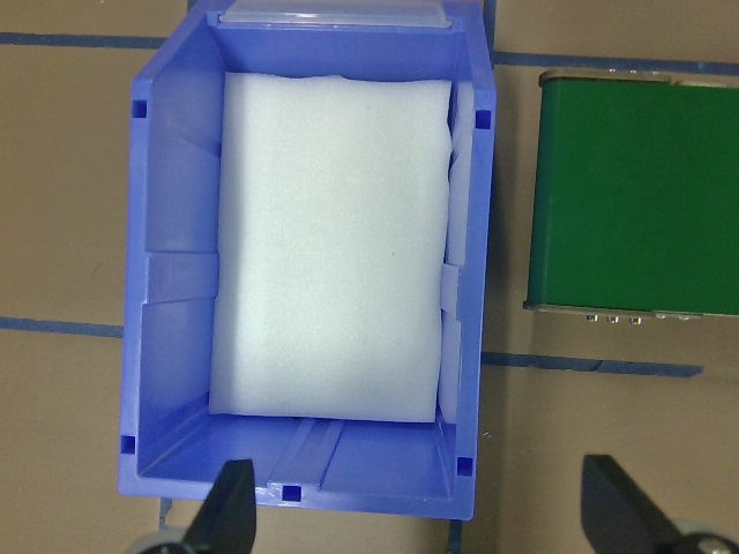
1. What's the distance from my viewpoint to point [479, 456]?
419 mm
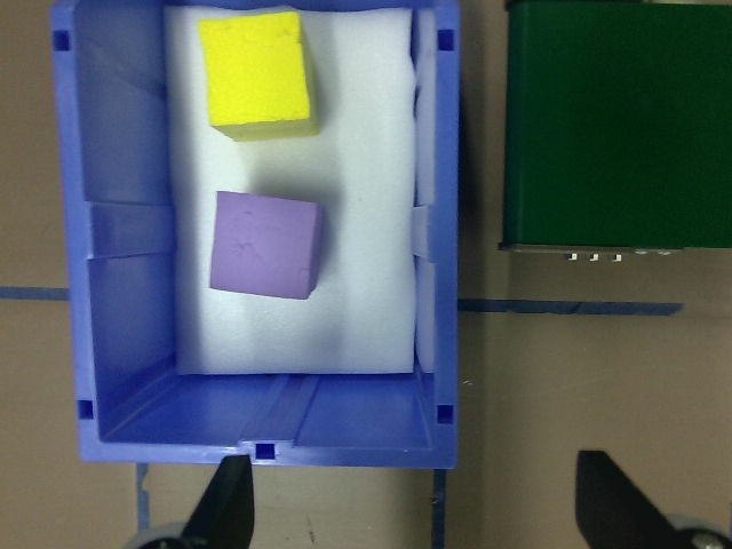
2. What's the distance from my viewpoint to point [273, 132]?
339 mm
